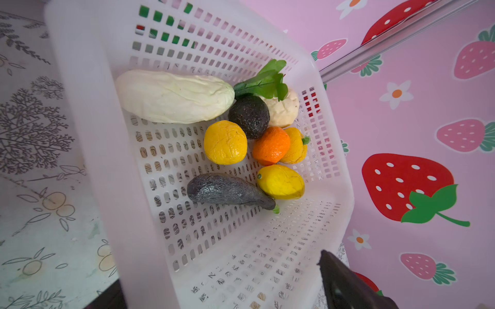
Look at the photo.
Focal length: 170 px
**Grasp planning: width of the long black eggplant?**
about 3.1 cm

**Which has the larger distance to the camera, the long white vegetable or the dark round fruit at [249, 116]?**
the dark round fruit

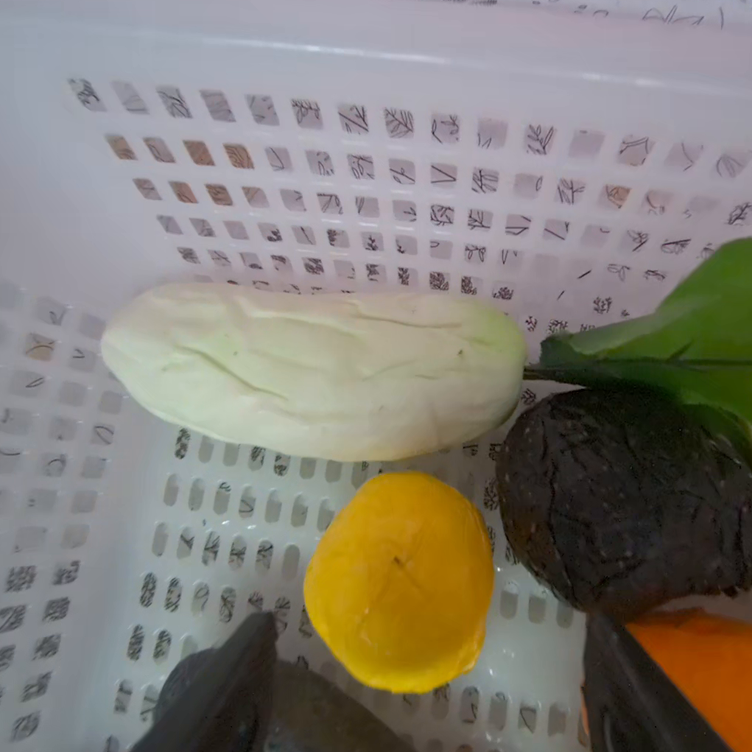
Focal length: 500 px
**Grasp planning: width of the pale vegetable?**
about 4.7 cm

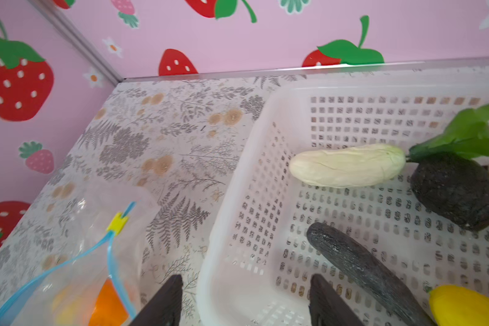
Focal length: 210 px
**Grasp planning: width of the white food?**
about 4.6 cm

